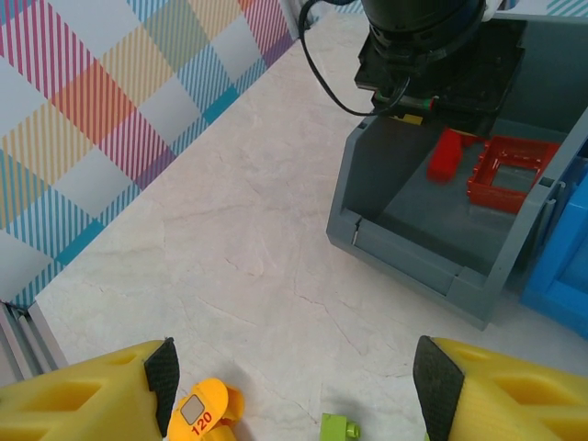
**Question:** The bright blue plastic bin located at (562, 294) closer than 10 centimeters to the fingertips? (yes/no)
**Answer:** no

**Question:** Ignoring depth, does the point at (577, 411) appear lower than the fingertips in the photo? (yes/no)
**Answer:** yes

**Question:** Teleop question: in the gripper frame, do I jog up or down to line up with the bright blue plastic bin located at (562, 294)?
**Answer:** down

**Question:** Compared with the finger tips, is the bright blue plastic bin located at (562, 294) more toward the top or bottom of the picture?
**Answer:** top

